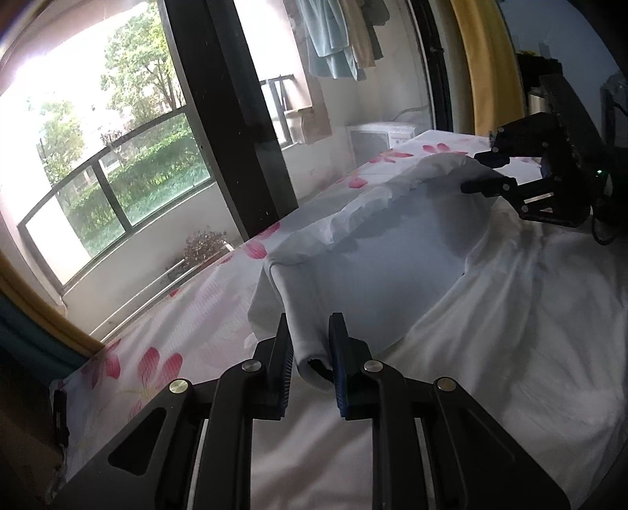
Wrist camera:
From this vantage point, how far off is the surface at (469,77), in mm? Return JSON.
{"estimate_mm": 460}

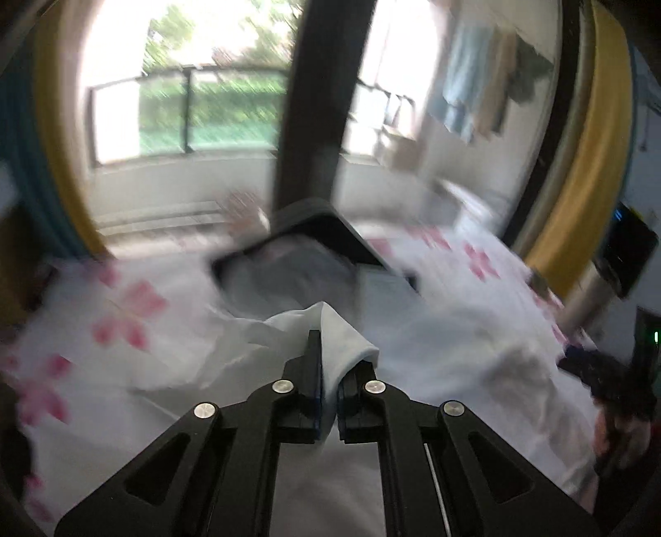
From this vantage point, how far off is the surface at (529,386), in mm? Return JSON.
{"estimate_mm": 239}

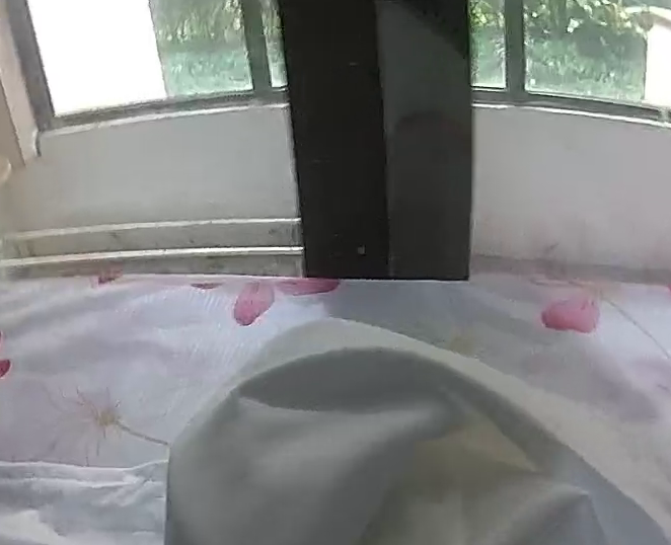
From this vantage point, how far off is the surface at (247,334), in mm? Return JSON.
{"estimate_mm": 381}

